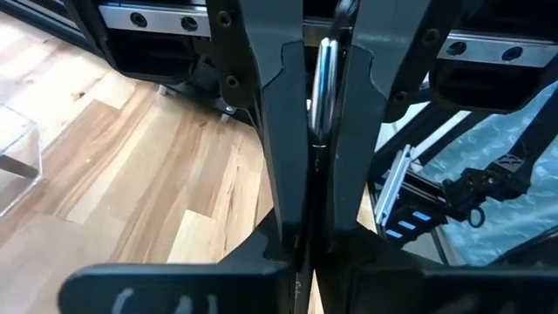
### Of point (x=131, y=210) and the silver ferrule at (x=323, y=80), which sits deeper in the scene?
Point (x=131, y=210)

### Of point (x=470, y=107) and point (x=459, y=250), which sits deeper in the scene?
Point (x=459, y=250)

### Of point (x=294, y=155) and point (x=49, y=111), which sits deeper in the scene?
Point (x=49, y=111)

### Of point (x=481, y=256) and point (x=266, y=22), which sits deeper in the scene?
Point (x=481, y=256)

